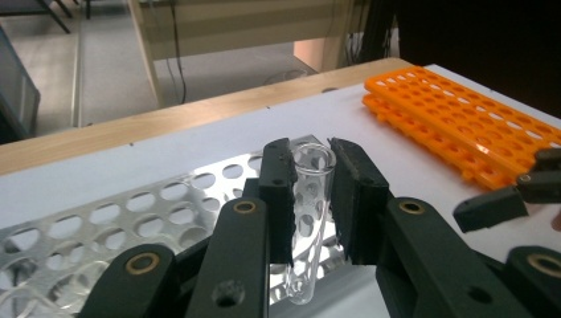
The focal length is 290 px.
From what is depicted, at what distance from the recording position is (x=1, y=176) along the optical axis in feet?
1.038

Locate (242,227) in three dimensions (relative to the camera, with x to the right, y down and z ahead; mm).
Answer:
(-9, 16, 67)

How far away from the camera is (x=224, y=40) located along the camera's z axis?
1.427 metres

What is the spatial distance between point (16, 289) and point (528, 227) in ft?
1.368

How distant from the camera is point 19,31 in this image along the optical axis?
2630 millimetres

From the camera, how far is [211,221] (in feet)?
0.628

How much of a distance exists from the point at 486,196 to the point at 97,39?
10.388 feet

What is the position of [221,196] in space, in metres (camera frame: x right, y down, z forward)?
(-0.043, 0.027, 0.209)

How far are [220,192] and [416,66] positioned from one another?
1.341 ft

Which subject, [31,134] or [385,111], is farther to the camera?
[31,134]

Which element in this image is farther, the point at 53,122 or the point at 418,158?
the point at 53,122

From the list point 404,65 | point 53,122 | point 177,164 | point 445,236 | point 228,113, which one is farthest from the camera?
point 53,122

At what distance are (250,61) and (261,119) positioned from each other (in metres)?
1.904

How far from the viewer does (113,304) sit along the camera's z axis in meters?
0.049

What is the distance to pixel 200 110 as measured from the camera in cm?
46.6

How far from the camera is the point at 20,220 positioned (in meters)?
0.274

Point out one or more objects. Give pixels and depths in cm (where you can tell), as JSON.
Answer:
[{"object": "clear glass test tube", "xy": [307, 219]}, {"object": "orange rack", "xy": [465, 126], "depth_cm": 33.9}]

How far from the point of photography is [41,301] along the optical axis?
150 mm
